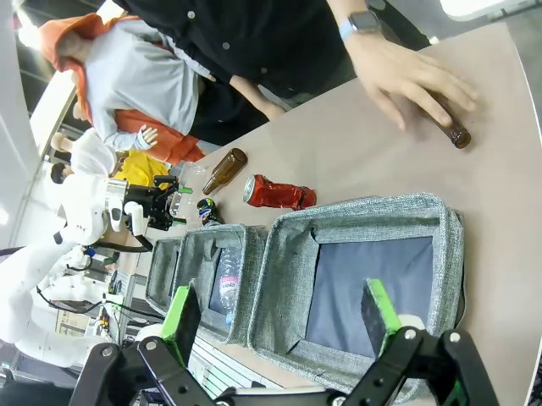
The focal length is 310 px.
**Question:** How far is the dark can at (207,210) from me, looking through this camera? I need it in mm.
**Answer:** about 849 millimeters

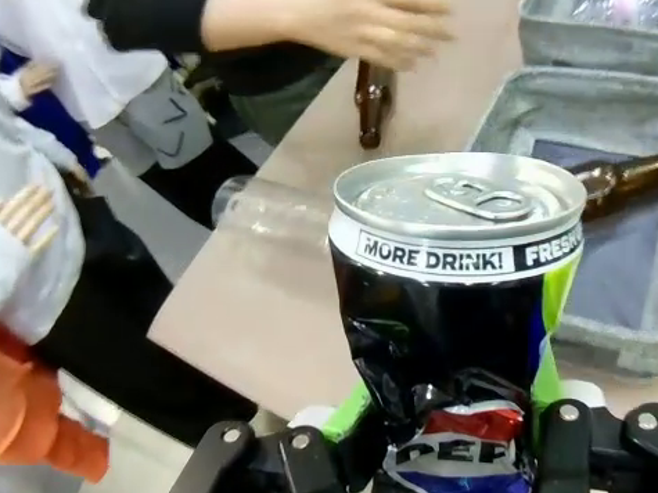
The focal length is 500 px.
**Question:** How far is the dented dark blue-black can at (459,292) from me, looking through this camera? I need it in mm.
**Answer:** about 93 millimeters

